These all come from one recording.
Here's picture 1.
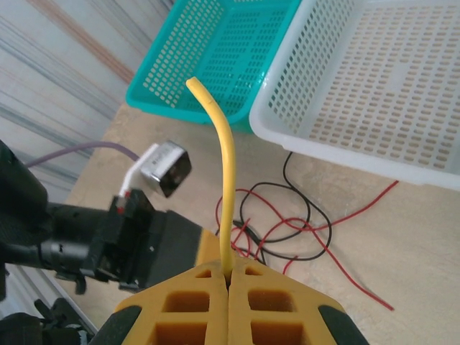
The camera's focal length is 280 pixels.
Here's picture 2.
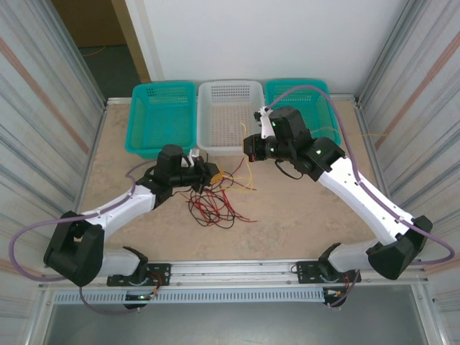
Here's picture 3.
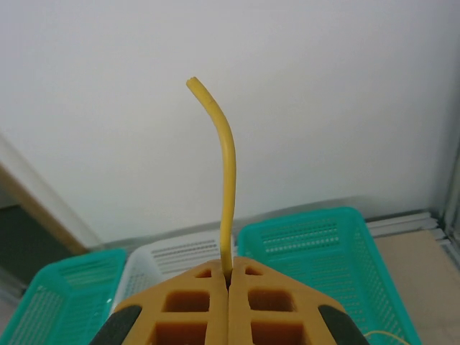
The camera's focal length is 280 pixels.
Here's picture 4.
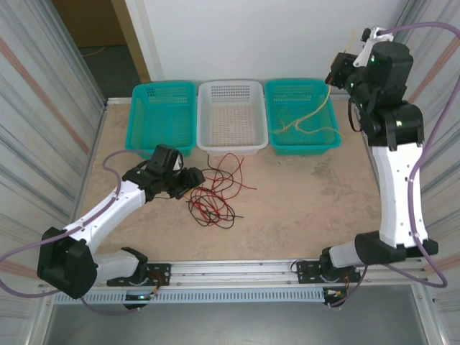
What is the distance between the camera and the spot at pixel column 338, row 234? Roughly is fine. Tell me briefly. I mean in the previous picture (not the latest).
Depth: 62 cm.

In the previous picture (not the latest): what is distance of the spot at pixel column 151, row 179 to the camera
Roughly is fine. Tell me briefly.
Maybe 68 cm.

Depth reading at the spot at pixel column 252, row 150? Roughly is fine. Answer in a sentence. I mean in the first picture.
I'd estimate 47 cm.

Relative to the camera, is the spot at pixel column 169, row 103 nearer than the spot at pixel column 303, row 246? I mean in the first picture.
No.

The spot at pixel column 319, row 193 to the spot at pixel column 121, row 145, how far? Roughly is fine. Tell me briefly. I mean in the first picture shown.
roughly 44 cm

